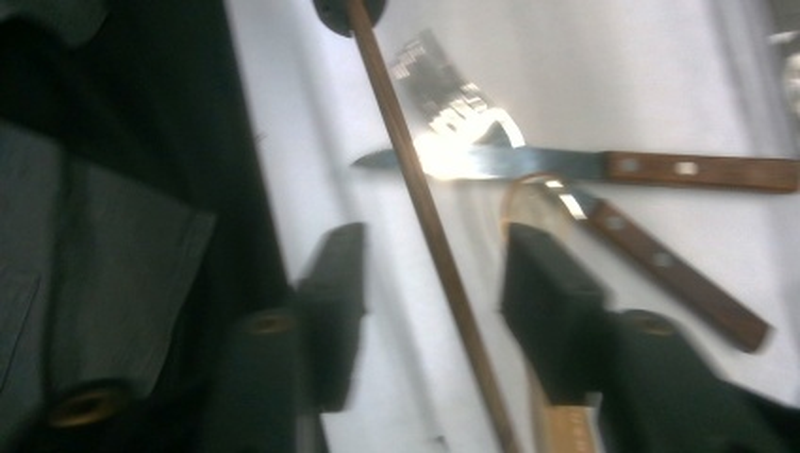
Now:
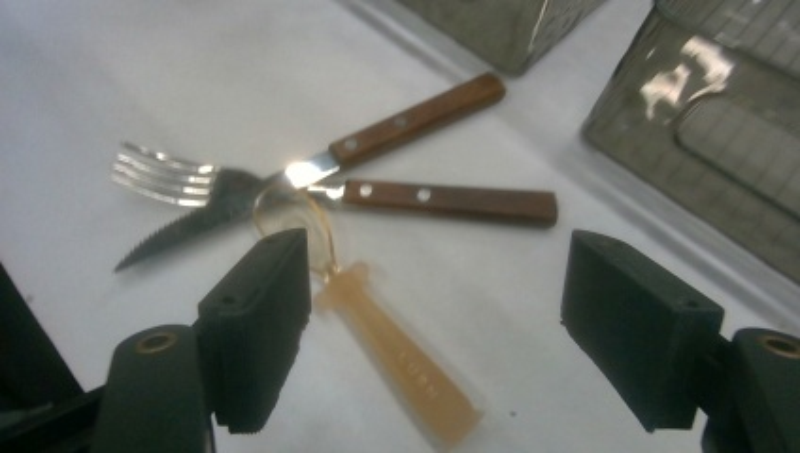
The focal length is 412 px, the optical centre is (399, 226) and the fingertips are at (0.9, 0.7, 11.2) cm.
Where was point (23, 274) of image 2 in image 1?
[264, 105]
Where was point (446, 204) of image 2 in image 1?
[674, 280]
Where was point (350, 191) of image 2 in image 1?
[599, 214]
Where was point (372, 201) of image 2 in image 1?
[611, 234]
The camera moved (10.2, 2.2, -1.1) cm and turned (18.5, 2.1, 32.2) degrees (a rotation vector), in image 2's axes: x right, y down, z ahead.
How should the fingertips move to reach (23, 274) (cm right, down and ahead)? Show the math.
In image 1: (264, 105)
Lens distortion: small
Corrected for the turn = (264, 105) rotated by (-18.5, -2.1, -32.2) degrees = (242, 328)
Disparity in x = 242 - 23 = 219 px
Pixels from centre = 242 - 399 = -157 px
Depth = (focal length · move right - pixels from centre · move ahead) / disparity = (412 · 10.2 - (-157) · (-1.1)) / 219 = (4202.4 - 172.7) / 219 = 4029.7 / 219 = 18.4 cm
Right of the camera ≈ -17.0 cm
Down from the camera ≈ 2.2 cm
Offset = (right, down, depth) - fingertips = (-17.0, 2.2, 18.4) - (0.9, 0.7, 11.2) = (-17.9, 1.5, 7.2) cm
Between the fingers? no
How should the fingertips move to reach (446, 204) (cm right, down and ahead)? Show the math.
In image 1: (674, 280)
Lens distortion: small
Corrected for the turn = (674, 280) rotated by (-18.5, -2.1, -32.2) degrees = (685, 255)
Disparity in x = 685 - 446 = 239 px
Pixels from centre = 685 - 399 = 286 px
Depth = (focal length · move right - pixels from centre · move ahead) / disparity = (412 · 10.2 - 286 · (-1.1)) / 239 = (4202.4 - (-314.6)) / 239 = 4517 / 239 = 18.9 cm
Right of the camera = (x - centre x) · depth / focal length = (446 - 399) · 18.9 / 412 = 2.2 cm
Down from the camera = (y - centre y) · depth / focal length = (204 - 226) · 18.9 / 412 = -1.0 cm
Offset = (right, down, depth) - fingertips = (2.2, -1.0, 18.9) - (0.9, 0.7, 11.2) = (1.3, -1.7, 7.7) cm
Between the fingers? no
